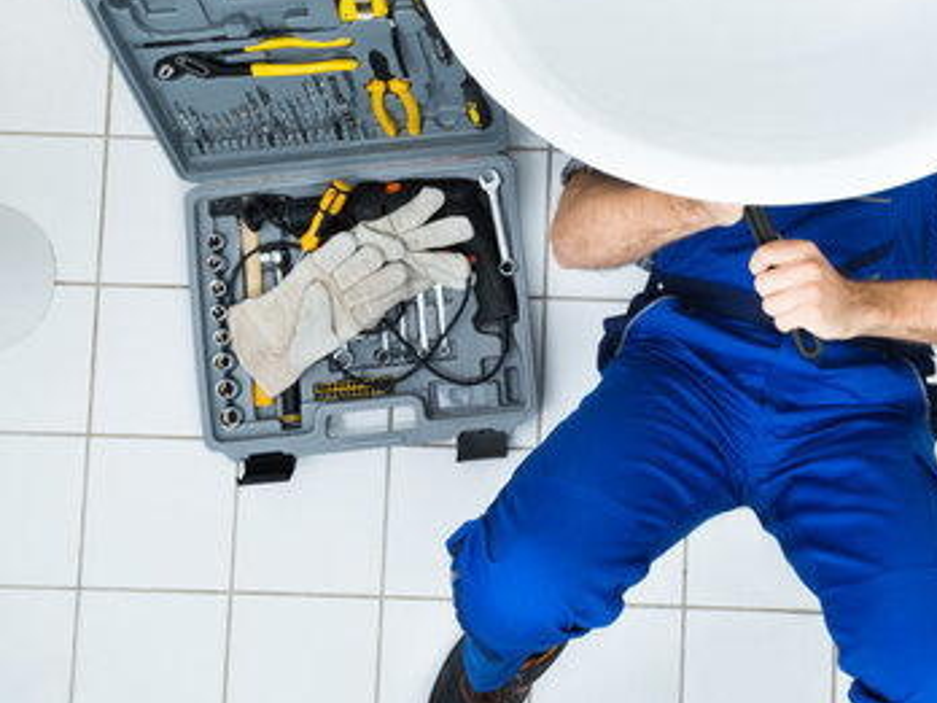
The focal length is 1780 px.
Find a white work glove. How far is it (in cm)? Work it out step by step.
Pixel: (348, 289)
Opposite edges: (240, 359), (461, 216)
Size in pixels = √((461 - 240)² + (359 - 216)²) = 263 px
Real size ≈ 32.9 cm
Depth = focal length × real size / size in pixels = 1780 × 32.9 / 263 = 222.7 cm
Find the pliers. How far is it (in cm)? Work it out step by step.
Pixel: (257, 68)
Opposite edges: (154, 68), (359, 60)
Size in pixels = √((359 - 154)² + (68 - 60)²) = 205 px
Real size ≈ 24.5 cm
Depth = focal length × real size / size in pixels = 1780 × 24.5 / 205 = 212.7 cm
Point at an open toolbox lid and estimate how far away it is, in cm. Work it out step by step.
Pixel: (289, 63)
Opposite edges: (90, 14), (504, 117)
Size in pixels = √((504 - 90)² + (117 - 14)²) = 427 px
Real size ≈ 51.2 cm
Depth = focal length × real size / size in pixels = 1780 × 51.2 / 427 = 213.4 cm
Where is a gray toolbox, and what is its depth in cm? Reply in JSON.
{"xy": [273, 179], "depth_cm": 227.9}
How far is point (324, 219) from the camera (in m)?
2.254
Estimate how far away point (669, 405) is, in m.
1.894
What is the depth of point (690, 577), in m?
2.345
